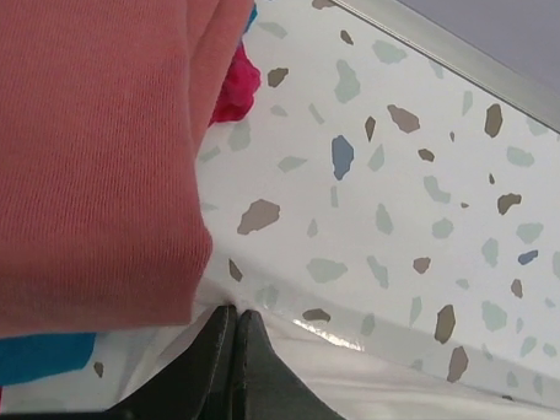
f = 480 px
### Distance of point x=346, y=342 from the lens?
Approximately 22.7 centimetres

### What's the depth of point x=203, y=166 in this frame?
Approximately 21.1 centimetres

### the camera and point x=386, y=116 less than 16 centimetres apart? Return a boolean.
False

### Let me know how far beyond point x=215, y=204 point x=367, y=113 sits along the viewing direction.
Approximately 3.6 centimetres

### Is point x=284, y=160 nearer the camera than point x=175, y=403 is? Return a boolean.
False

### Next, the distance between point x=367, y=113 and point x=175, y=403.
Approximately 19.9 centimetres

